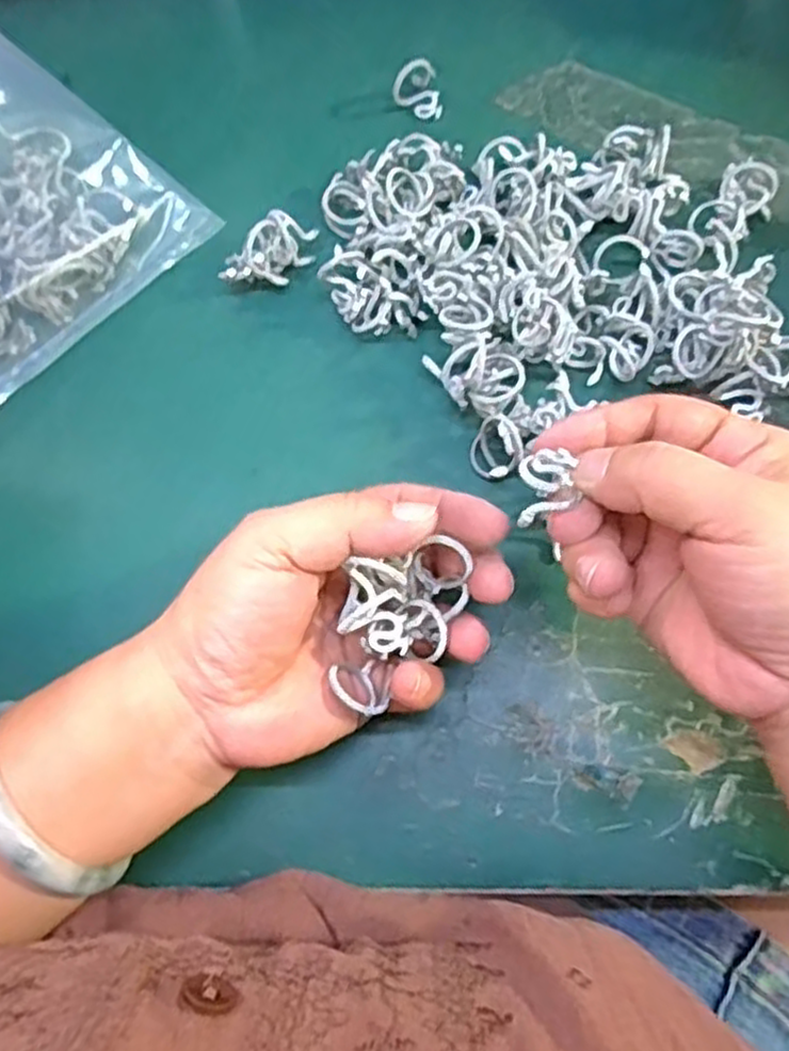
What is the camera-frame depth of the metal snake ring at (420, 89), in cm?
37.2
